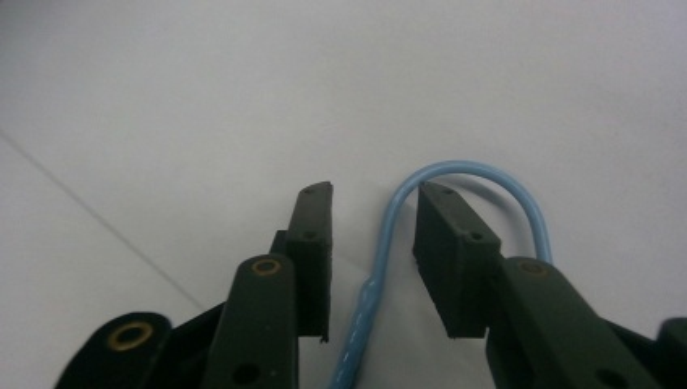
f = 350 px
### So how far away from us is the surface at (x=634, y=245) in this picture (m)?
0.109 m

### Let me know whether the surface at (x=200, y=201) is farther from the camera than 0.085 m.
yes

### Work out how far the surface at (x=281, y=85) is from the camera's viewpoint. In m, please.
0.136 m

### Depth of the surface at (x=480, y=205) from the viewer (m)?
0.116 m

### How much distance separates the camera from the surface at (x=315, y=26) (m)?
0.142 m

